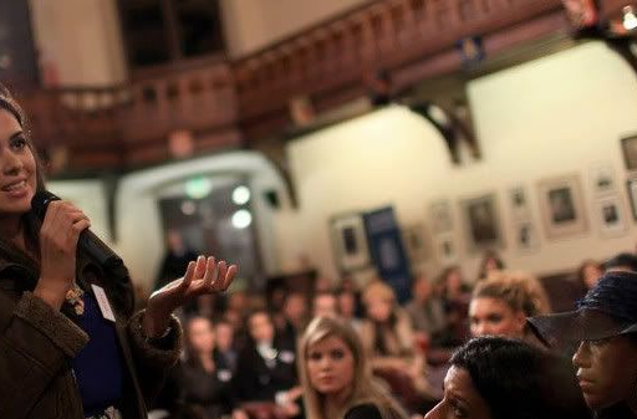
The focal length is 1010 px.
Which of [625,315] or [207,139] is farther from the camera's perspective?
[207,139]

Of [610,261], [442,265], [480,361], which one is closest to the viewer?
[480,361]

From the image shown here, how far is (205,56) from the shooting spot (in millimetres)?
14618

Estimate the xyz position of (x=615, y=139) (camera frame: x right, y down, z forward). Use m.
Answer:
(2.98, -0.70, 10.32)

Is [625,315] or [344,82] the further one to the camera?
[344,82]

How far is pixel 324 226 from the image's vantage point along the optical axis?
13.7 meters

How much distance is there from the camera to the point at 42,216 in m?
1.73

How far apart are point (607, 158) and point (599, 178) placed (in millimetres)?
225

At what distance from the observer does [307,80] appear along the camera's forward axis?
12.2 meters

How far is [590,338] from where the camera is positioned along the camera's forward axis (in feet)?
6.82

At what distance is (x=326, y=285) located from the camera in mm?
11684

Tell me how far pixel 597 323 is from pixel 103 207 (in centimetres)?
1264

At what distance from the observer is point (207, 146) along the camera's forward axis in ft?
43.0

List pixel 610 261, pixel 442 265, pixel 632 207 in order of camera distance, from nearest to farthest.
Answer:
1. pixel 610 261
2. pixel 632 207
3. pixel 442 265

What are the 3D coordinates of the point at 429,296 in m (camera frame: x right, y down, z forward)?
(1.18, 0.92, 10.77)

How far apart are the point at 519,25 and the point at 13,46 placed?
776 centimetres

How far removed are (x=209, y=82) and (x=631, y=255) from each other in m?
8.99

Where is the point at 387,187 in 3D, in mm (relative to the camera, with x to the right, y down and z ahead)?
(867, -281, 12796)

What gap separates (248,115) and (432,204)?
106 inches

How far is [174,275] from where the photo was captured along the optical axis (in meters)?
11.9

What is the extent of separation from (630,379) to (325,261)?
11609 mm

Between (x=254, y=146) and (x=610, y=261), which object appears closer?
(x=610, y=261)

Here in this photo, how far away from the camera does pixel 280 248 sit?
14.5 meters
